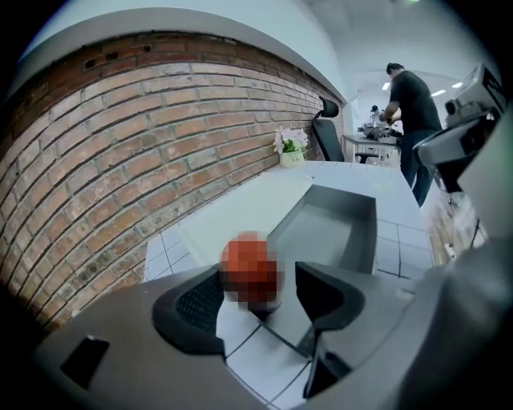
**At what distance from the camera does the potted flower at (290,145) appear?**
51.0 centimetres

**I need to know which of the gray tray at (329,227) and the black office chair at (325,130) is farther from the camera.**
the black office chair

